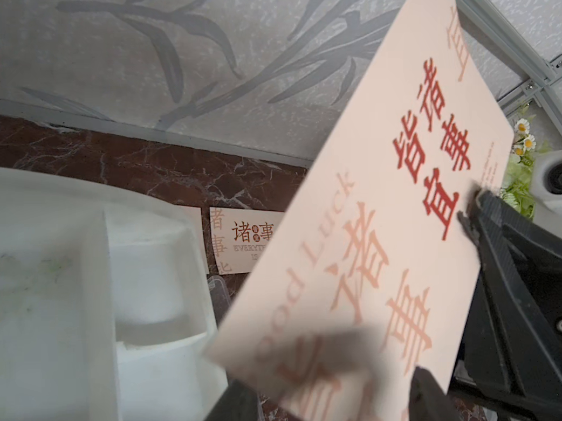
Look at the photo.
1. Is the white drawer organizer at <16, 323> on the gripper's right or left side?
Left.
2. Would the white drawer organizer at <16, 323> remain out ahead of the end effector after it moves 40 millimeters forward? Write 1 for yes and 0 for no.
1
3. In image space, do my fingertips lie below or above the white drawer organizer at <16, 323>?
Below.
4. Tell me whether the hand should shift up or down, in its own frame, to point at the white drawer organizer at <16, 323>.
Down.
